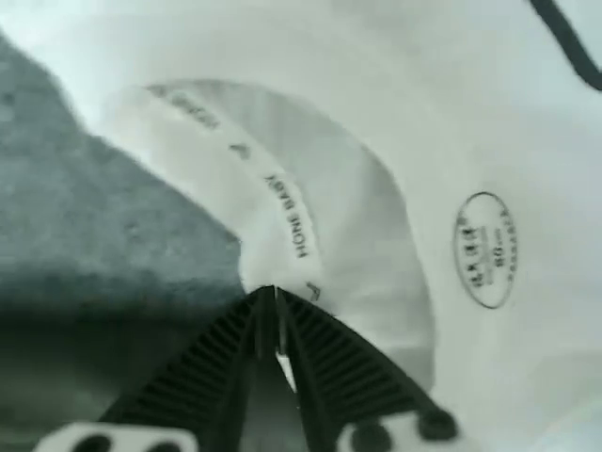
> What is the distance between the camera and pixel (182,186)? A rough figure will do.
5 in.
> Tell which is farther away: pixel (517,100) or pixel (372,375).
Pixel (517,100).
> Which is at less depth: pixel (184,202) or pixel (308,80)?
Pixel (308,80).
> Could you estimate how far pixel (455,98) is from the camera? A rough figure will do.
5 in.
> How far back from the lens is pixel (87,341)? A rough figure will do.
5 in.
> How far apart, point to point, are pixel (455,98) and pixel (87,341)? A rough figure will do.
5 in.
